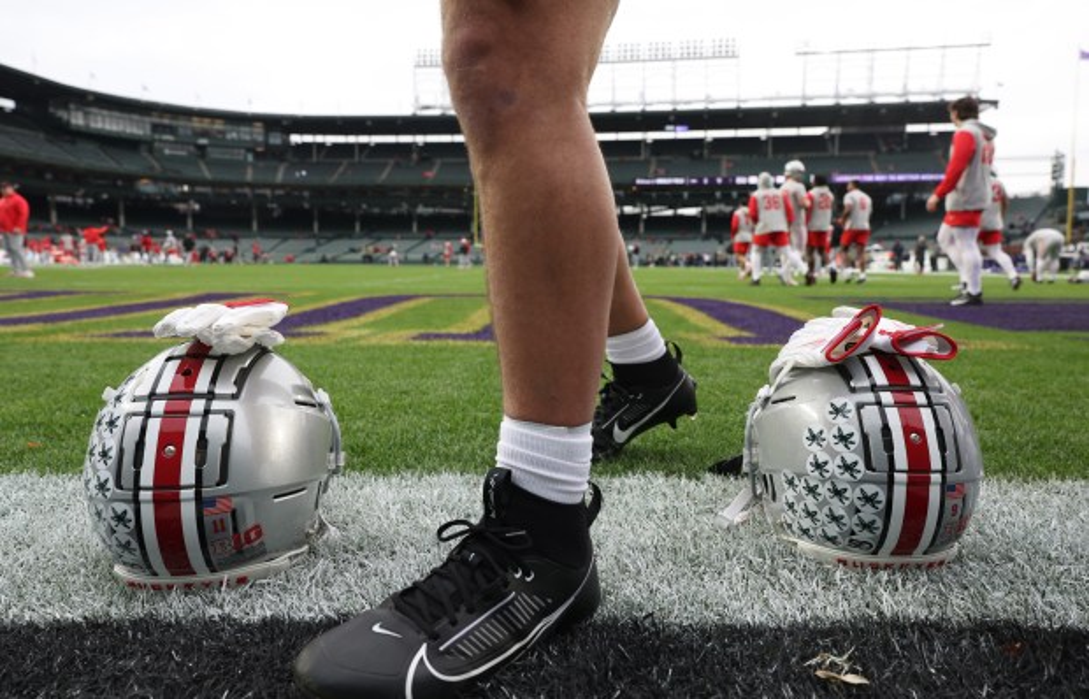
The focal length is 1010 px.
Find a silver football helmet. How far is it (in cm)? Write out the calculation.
Pixel: (209, 468)
Edge pixels: (104, 543), (322, 390)
Apparent span = √((322 - 104)² + (543 - 390)²) = 266 px
Real span ≈ 25.3 cm
Distance from the camera = focal length × real span / apparent span = 1010 × 25.3 / 266 = 96.1 cm
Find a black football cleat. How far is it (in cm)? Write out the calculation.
Pixel: (640, 410)
Edge pixels: (594, 436), (692, 380)
Apparent span = √((692 - 594)² + (436 - 380)²) = 113 px
Real span ≈ 16.1 cm
Distance from the camera = focal length × real span / apparent span = 1010 × 16.1 / 113 = 143.9 cm
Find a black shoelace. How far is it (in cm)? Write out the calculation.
Pixel: (464, 573)
Edge pixels: (410, 619), (519, 527)
Apparent span = √((519 - 410)² + (619 - 527)²) = 143 px
Real span ≈ 12.2 cm
Distance from the camera = focal length × real span / apparent span = 1010 × 12.2 / 143 = 86.2 cm
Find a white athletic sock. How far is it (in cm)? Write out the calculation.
Pixel: (547, 459)
Edge pixels: (499, 436), (589, 480)
Apparent span = √((589 - 499)² + (480 - 436)²) = 100 px
Real span ≈ 8.8 cm
Distance from the camera = focal length × real span / apparent span = 1010 × 8.8 / 100 = 88.9 cm
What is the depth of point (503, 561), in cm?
87.3
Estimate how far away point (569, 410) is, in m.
0.885
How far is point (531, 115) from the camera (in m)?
0.867
